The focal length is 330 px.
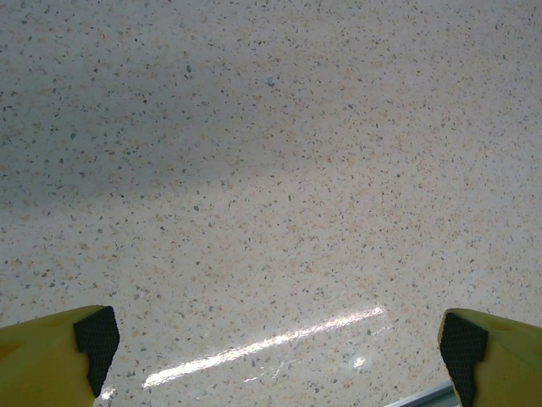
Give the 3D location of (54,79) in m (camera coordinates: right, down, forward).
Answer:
(-0.148, -0.084, 0.222)

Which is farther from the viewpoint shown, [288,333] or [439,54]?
[439,54]

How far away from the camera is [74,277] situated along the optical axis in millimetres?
219

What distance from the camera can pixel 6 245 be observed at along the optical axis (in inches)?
8.26

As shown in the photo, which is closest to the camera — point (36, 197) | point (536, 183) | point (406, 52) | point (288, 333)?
point (36, 197)

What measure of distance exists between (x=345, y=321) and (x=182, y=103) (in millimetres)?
215

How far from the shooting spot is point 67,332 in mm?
74

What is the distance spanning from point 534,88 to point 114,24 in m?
0.403

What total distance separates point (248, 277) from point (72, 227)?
0.127 m

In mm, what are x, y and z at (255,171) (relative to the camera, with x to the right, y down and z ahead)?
(-12, -24, 256)

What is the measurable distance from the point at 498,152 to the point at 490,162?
1.5 centimetres

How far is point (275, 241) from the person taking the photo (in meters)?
0.257

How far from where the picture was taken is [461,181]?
30.9 centimetres

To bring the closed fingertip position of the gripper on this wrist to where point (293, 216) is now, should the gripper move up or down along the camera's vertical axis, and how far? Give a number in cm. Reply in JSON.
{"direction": "up", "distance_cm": 2.3}

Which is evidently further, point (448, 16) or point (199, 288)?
point (448, 16)

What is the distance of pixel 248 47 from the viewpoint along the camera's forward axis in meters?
0.260

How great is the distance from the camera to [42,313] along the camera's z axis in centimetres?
21.3

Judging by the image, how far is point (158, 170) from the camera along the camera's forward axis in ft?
0.778

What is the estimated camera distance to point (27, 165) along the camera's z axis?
0.706 feet

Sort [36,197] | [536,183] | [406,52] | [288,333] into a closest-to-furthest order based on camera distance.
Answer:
1. [36,197]
2. [288,333]
3. [406,52]
4. [536,183]

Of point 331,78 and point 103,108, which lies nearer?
point 103,108

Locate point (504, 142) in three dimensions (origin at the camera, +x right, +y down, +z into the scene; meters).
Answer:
(0.233, -0.061, 0.326)

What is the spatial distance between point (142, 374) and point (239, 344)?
0.069 meters

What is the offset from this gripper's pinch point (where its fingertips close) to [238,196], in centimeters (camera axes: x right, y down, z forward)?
(-2.6, -3.9, 15.9)

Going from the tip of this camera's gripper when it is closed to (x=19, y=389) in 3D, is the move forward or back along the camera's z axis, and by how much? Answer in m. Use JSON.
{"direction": "back", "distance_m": 0.032}

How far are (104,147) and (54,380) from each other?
0.620 feet

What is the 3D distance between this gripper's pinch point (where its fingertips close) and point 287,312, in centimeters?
17.2
